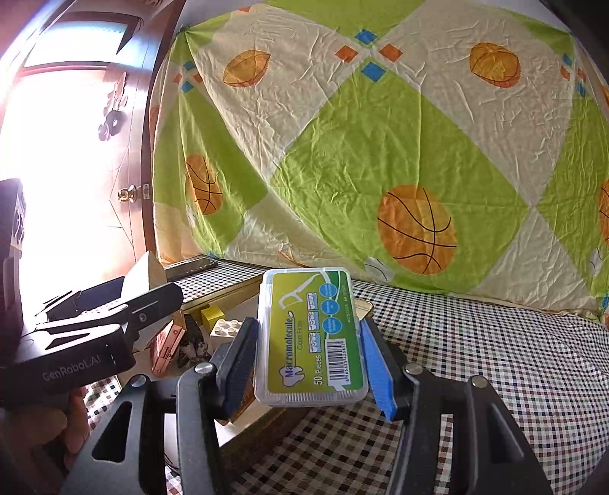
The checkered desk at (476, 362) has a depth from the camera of 22.8 centimetres.
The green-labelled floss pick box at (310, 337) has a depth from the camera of 10.6 centimetres.
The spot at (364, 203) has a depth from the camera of 40.6 centimetres.
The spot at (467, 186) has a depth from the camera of 32.0 centimetres.
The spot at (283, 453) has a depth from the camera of 14.0 centimetres.
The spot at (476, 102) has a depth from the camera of 26.2 centimetres.
